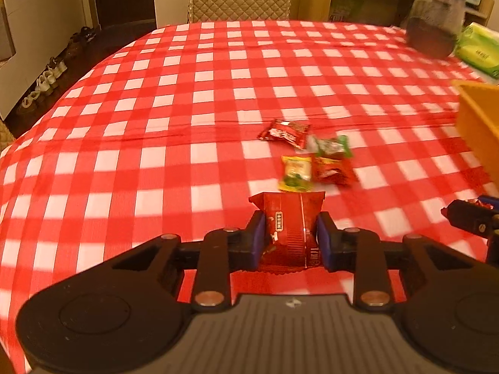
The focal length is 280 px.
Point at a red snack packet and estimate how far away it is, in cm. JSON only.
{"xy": [289, 223], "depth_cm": 13.3}
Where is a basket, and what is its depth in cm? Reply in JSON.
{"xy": [486, 136], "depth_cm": 29.2}
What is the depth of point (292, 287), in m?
0.20
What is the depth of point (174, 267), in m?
0.08
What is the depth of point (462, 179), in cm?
29.9
